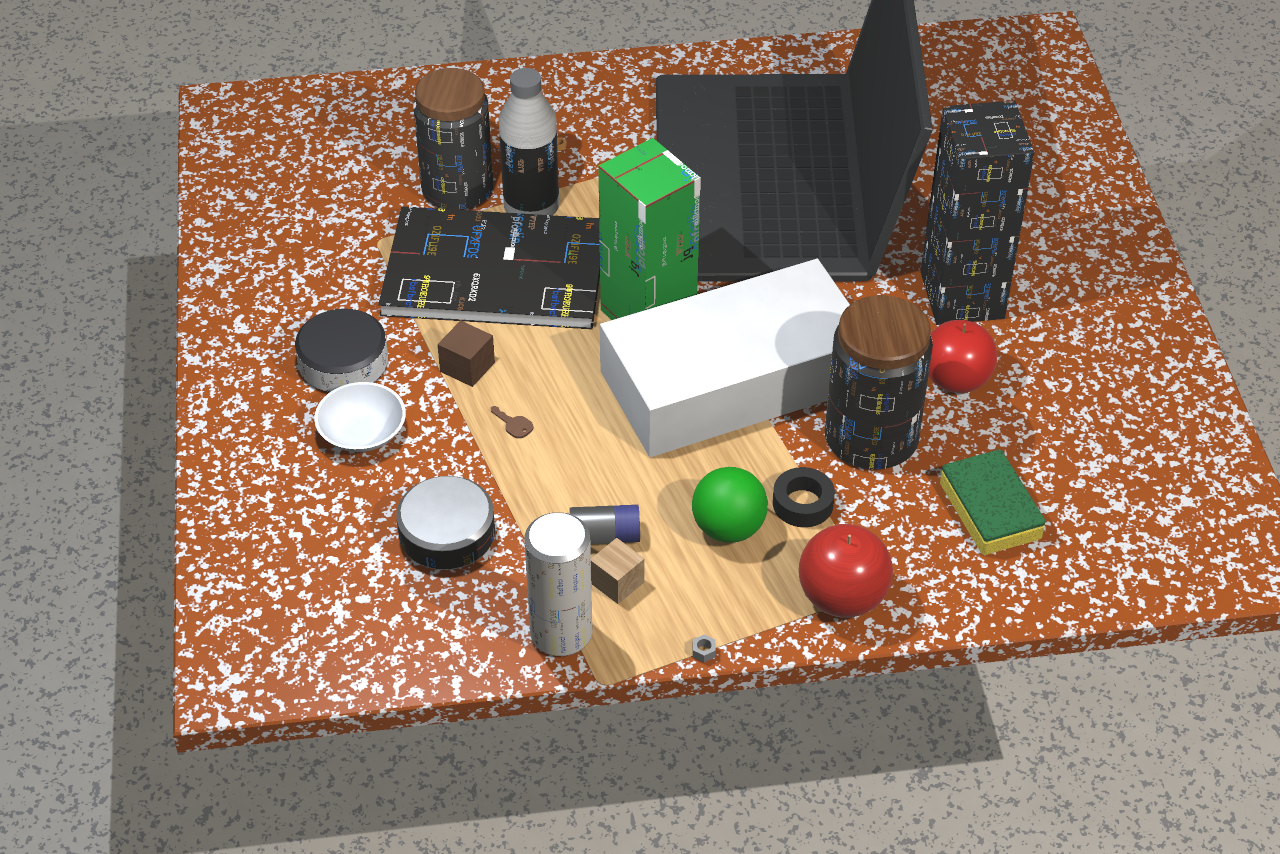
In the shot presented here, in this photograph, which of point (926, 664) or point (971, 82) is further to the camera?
point (971, 82)

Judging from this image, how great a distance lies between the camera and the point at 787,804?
8.582ft

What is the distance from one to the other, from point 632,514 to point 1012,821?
919 mm

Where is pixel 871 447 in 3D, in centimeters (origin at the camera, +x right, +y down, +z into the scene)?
(20.7, 1.8, 195.4)

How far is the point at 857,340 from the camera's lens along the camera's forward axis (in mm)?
1888

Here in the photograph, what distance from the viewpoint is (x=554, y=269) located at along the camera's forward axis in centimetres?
213.4

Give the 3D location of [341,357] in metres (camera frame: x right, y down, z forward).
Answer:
(-0.278, -0.065, 2.028)

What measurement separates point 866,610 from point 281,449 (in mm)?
560

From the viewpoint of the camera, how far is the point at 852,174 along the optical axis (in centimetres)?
223.3

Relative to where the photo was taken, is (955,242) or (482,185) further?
(482,185)

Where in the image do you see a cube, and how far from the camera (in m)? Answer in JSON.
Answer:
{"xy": [466, 353], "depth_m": 2.027}

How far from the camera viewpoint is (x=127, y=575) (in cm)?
284.7

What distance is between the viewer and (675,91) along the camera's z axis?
232.2 cm

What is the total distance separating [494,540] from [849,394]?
339 mm

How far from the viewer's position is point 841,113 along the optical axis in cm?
229.6

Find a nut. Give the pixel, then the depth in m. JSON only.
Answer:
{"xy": [707, 643], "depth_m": 1.845}

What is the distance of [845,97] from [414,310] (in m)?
0.539

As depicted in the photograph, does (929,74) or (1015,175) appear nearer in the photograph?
(1015,175)

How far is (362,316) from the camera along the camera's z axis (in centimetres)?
206.4
